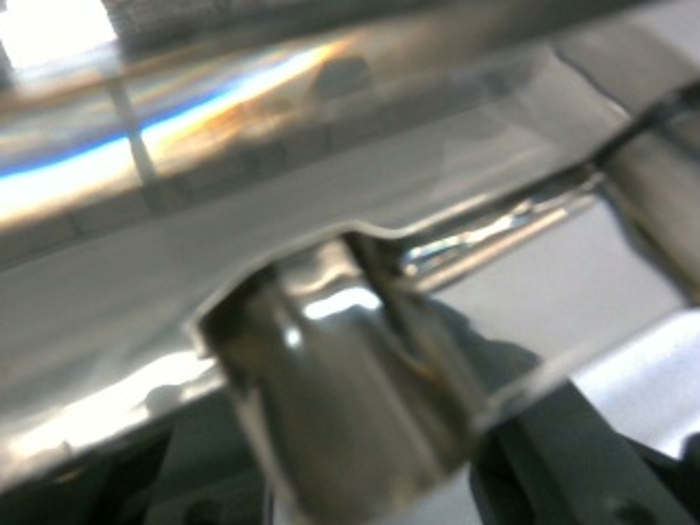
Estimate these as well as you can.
Guess how far the spot at pixel (31,259) is from the lens. (Unit: centimetres)
About 9.0 cm.

how much further back is the spot at pixel (652,193) compared to the spot at pixel (499,405)
(Unit: centimetres)
About 5.7 cm.

Give me the depth of the box at pixel (176,272). (Unit: centimetres)
About 9.4 cm.

The spot at pixel (51,230) or the spot at pixel (666,204), which one's closer?
The spot at pixel (51,230).

Who's farther from the camera here, the spot at pixel (574,38) or the spot at pixel (674,228)?
The spot at pixel (574,38).

